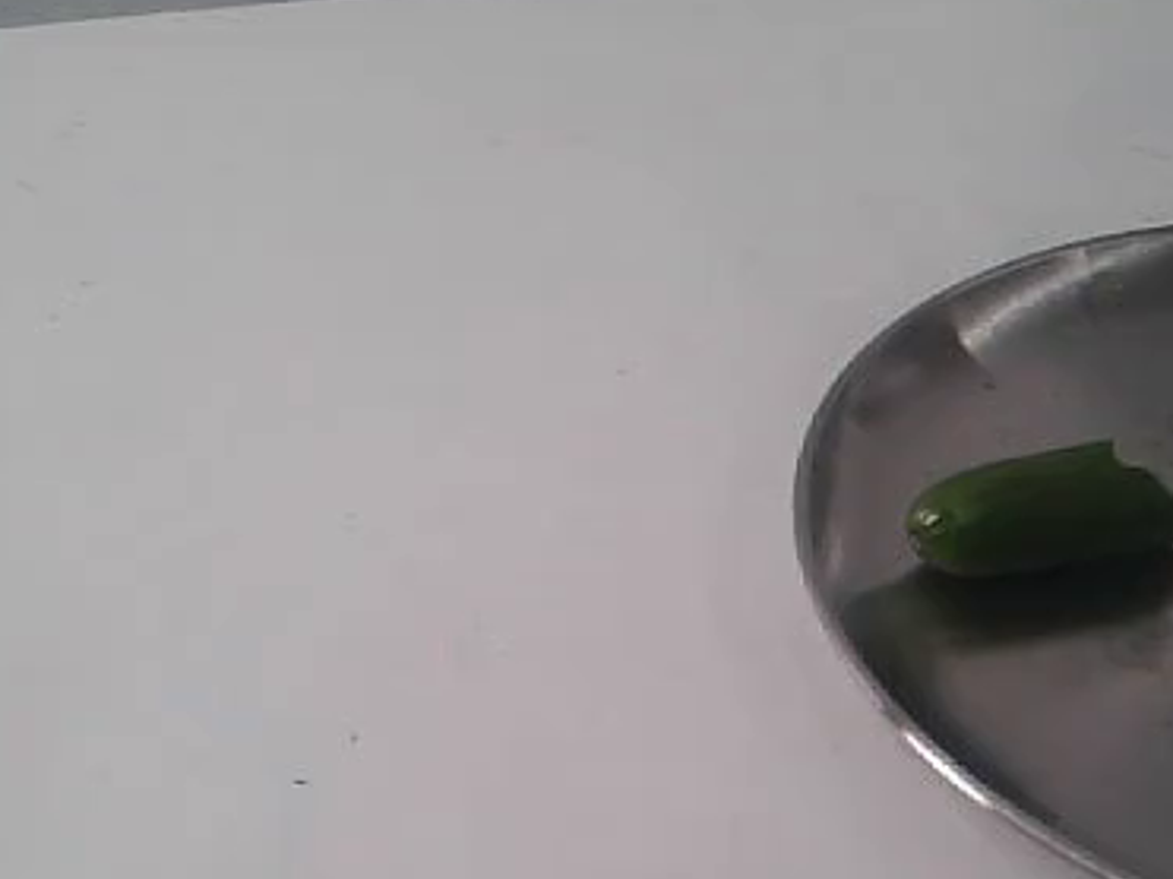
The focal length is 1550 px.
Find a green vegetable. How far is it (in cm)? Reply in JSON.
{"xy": [1054, 507], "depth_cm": 34.1}
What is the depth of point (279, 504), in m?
0.39
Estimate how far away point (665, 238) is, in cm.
49.5
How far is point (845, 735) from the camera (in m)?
0.32
